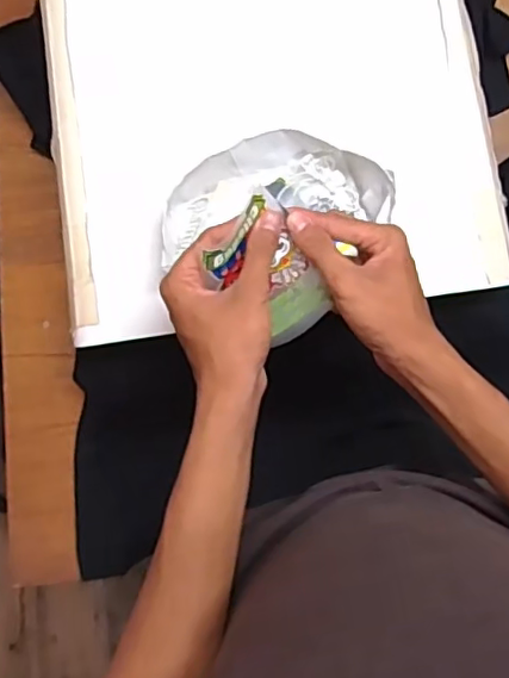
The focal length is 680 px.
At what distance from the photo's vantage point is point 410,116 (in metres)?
0.62

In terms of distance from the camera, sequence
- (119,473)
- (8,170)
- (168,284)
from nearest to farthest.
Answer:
(168,284) → (119,473) → (8,170)

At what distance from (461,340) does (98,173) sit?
0.39m

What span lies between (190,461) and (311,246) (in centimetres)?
16.5

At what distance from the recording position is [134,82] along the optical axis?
63.5 cm

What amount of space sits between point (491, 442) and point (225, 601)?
195mm

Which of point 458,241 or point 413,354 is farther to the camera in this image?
point 458,241

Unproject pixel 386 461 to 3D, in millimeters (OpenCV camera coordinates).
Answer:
(142, 130, 726)

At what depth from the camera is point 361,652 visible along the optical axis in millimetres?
292

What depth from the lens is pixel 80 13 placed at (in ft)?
2.10

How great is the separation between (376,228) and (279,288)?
0.272ft

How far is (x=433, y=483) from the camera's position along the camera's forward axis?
0.47 m

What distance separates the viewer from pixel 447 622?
0.30m

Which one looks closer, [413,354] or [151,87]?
[413,354]

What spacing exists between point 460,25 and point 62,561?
67.3 centimetres

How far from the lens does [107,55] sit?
2.084 feet

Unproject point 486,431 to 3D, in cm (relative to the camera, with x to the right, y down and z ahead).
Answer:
(15.0, 6.0, 43.4)

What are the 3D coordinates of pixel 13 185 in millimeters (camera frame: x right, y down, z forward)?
(-282, -182, 797)

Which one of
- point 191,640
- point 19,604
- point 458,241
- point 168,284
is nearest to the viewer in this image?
point 191,640

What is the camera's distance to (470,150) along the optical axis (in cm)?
59.9

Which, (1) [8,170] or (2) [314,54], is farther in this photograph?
(1) [8,170]

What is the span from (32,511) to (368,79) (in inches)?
22.19

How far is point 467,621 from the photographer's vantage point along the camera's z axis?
298mm
